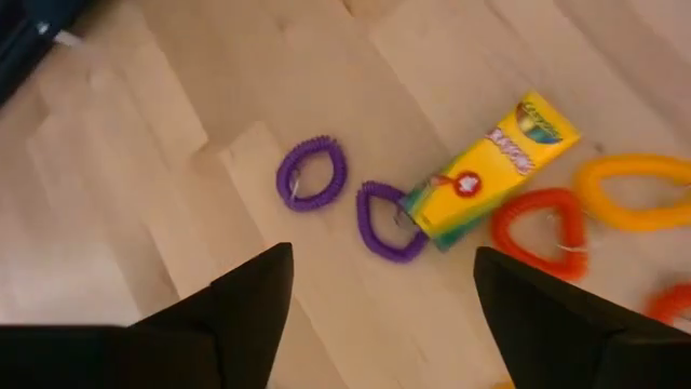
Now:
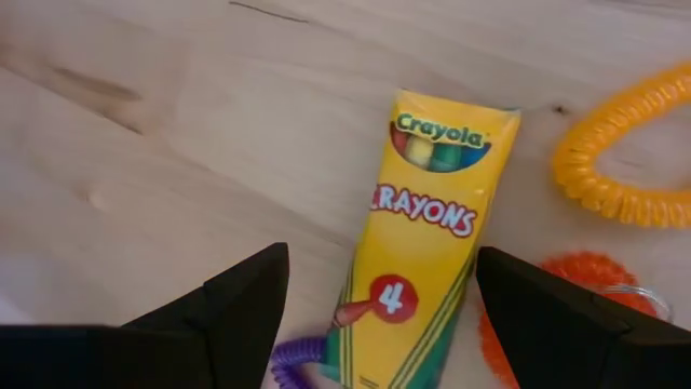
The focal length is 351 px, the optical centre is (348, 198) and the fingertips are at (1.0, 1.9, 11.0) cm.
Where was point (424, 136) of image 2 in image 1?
[533, 118]
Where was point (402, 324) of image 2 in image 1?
[463, 198]
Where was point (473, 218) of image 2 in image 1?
[531, 168]
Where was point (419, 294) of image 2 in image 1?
[482, 188]
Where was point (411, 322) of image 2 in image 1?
[469, 199]
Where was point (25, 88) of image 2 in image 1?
out of view
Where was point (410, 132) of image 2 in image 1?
[527, 112]
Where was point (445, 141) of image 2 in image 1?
[541, 126]
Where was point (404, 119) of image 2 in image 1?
[527, 104]
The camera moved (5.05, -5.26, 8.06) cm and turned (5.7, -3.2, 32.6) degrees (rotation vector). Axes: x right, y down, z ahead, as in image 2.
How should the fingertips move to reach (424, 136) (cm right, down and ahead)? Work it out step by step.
Same point in image 1: (533, 118)
Lens distortion: small
Without the rotation = (533, 118) rotated by (-5.7, 3.2, -32.6) degrees = (488, 59)
Parallax in y = 59 - 136 = -77 px
Pixels from centre = 59 - 198 = -139 px
Depth = (focal length · move down - pixels from centre · move ahead) / parallax = (351 · (-5.26) - (-139) · 8.06) / (-77) = (-1846.26 - (-1120.34)) / (-77) = -725.92 / (-77) = 9.4 cm
Right of the camera = (x - centre x) · depth / focal length = (424 - 348) · 9.4 / 351 = 2.0 cm
Down from the camera = (y - centre y) · depth / focal length = (136 - 198) · 9.4 / 351 = -1.7 cm
From the fingertips = (right, down, depth) - fingertips = (2.0, -1.7, 9.4) - (1.0, 1.9, 11.0) = (1.0, -3.6, -1.6) cm
Between the fingers? no
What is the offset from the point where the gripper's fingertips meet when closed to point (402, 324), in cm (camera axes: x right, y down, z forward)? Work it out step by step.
Same point in image 1: (463, 198)
Lens distortion: small
Without the rotation = (463, 198) rotated by (-5.7, 3.2, -32.6) degrees = (475, 163)
Parallax in y = 163 - 324 = -161 px
Pixels from centre = 163 - 198 = -35 px
Depth = (focal length · move down - pixels from centre · move ahead) / parallax = (351 · (-5.26) - (-35) · 8.06) / (-161) = (-1846.26 - (-282.1)) / (-161) = -1564.16 / (-161) = 9.7 cm
Right of the camera = (x - centre x) · depth / focal length = (402 - 348) · 9.7 / 351 = 1.5 cm
Down from the camera = (y - centre y) · depth / focal length = (324 - 198) · 9.7 / 351 = 3.5 cm
From the fingertips = (right, down, depth) - fingertips = (1.5, 3.5, 9.7) - (1.0, 1.9, 11.0) = (0.5, 1.6, -1.3) cm
Between the fingers? maybe
